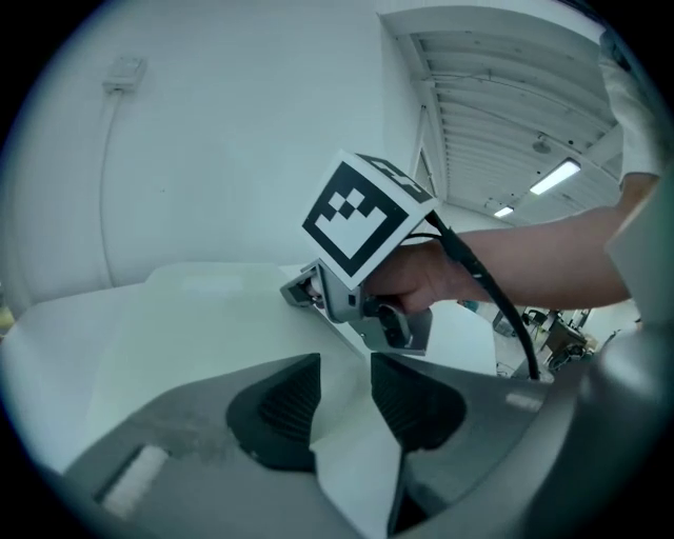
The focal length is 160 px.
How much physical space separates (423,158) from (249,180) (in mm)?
2742

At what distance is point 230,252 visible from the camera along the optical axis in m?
0.442

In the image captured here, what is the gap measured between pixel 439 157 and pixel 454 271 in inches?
120.80

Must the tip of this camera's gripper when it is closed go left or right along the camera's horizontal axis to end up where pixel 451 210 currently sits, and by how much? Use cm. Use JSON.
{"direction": "right", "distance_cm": 272.6}

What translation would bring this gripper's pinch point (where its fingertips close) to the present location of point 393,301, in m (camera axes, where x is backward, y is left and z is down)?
(-0.015, -0.034, -0.030)

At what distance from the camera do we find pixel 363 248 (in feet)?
0.279

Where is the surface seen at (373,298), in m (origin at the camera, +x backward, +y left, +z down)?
(-0.125, -0.026, 0.020)

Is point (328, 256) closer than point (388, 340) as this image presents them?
Yes

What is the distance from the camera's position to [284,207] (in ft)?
1.785

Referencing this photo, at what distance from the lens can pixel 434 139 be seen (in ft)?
5.262

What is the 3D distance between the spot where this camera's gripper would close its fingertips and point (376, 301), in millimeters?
39

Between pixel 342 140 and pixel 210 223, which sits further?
pixel 342 140

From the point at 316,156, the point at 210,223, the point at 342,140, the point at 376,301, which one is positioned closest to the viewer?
the point at 376,301

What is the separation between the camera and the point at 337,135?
0.571 metres

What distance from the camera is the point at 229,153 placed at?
32.4cm

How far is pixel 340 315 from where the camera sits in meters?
0.116

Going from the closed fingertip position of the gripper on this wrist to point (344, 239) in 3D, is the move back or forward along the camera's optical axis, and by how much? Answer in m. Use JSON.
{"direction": "back", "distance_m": 0.021}

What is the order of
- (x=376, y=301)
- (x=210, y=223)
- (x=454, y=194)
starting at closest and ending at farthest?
(x=376, y=301) → (x=210, y=223) → (x=454, y=194)

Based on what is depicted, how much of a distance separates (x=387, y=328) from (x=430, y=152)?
9.594 ft

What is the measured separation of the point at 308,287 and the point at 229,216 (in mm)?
418

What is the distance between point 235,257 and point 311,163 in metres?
0.452

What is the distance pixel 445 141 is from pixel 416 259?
9.993 ft

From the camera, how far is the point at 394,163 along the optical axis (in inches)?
41.81

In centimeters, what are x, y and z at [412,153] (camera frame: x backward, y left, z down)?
(-127.0, -69.8, -119.2)

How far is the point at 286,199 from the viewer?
1.765 ft

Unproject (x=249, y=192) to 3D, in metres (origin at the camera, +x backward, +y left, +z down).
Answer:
(-0.421, 0.287, -0.254)

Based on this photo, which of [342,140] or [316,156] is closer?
[316,156]
